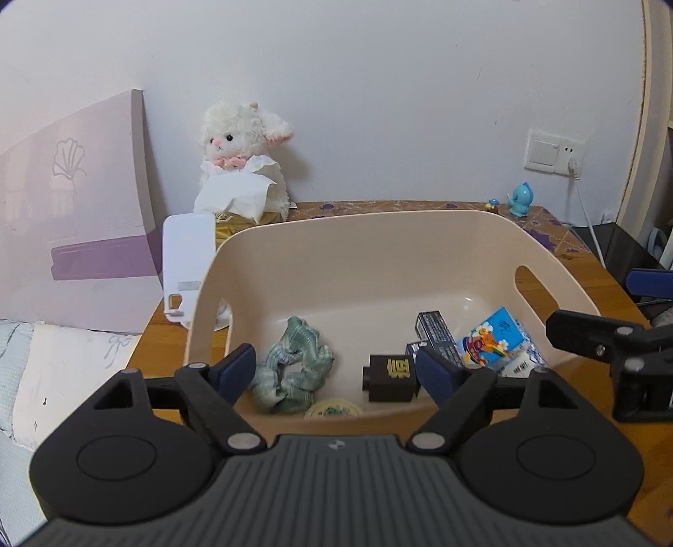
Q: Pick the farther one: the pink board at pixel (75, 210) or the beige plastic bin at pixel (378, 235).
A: the pink board
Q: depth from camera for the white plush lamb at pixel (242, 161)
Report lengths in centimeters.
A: 45.9 centimeters
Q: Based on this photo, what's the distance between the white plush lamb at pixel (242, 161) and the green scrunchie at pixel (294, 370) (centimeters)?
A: 33.9 centimeters
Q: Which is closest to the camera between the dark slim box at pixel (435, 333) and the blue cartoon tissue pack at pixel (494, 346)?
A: the blue cartoon tissue pack
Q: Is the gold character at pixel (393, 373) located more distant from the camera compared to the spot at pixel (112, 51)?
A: no
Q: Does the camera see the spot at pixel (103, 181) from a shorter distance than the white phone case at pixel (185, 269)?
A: no
